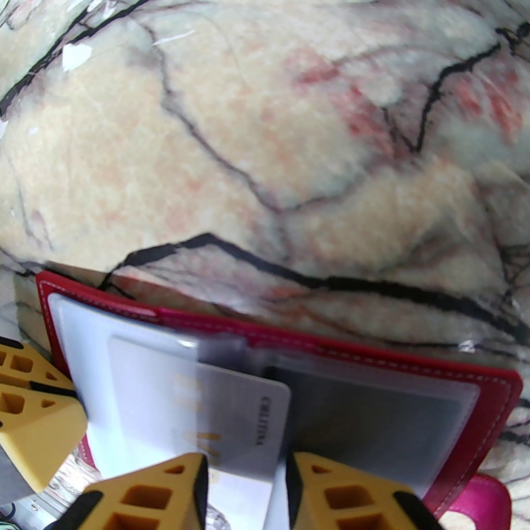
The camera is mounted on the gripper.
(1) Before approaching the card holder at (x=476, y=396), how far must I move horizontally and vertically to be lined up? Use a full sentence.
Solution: Along its own axes, the gripper should go toward the card holder at (x=476, y=396) by 55 mm to the right and 24 mm up.
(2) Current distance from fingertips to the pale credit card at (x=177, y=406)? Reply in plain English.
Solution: Distance from the fingertips to the pale credit card at (x=177, y=406): 25 mm.
